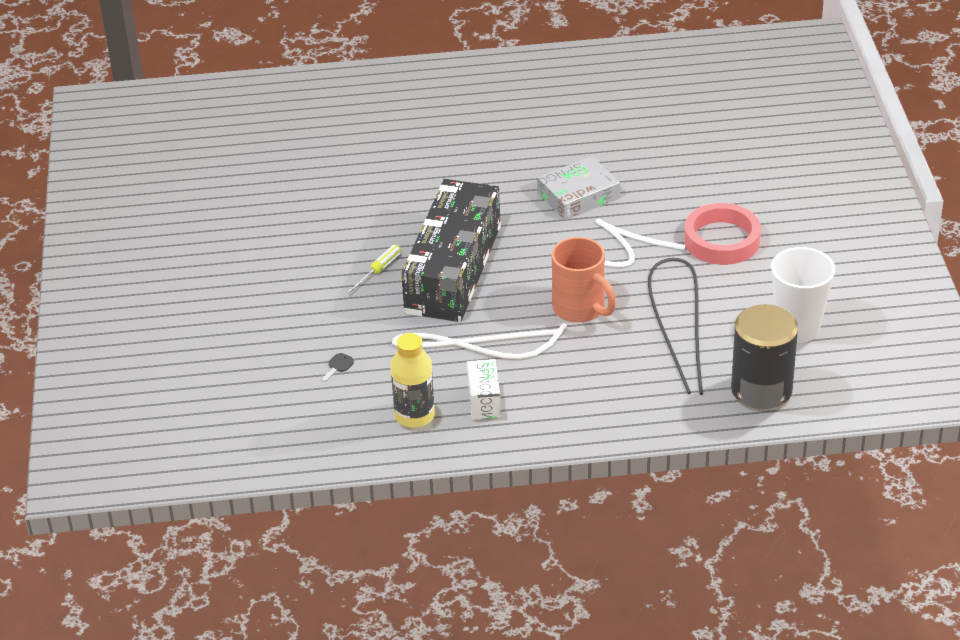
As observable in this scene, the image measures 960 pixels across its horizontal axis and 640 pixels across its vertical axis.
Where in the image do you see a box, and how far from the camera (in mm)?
[483,389], 2569 mm

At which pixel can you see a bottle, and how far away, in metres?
[412, 382], 2.535 metres

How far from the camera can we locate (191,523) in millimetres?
3620

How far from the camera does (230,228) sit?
287.9 cm

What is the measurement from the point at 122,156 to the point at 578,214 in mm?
648

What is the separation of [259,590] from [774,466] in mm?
897

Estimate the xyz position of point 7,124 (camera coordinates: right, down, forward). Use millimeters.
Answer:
(-982, -406, 4488)

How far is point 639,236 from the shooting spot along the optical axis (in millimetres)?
2829

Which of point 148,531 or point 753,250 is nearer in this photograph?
point 753,250

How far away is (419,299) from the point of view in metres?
2.715

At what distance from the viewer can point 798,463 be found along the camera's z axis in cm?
368.1

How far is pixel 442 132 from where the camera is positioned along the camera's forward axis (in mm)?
3025

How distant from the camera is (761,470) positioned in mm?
3671

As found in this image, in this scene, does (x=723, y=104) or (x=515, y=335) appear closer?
(x=515, y=335)

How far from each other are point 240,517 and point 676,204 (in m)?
1.107

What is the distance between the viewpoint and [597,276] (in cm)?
266.7

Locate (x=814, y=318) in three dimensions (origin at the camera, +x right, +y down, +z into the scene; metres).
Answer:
(0.410, -0.002, 2.647)

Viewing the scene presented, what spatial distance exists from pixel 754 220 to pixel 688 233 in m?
0.091
